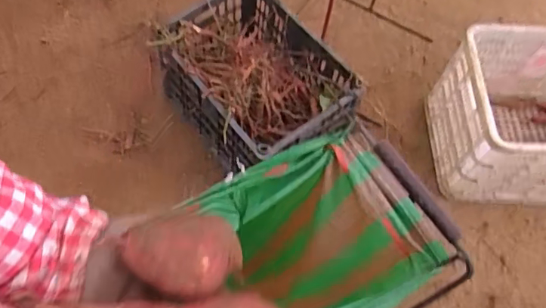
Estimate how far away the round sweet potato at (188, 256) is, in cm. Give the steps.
Edges: (119, 256), (242, 256)
Real span ~ 10.7 cm
Span in the image = 242 - 119 = 123 px
Focal length ~ 500 px
Depth = focal length * real span / span in the image = 500 * 10.7 / 123 = 43.5 cm
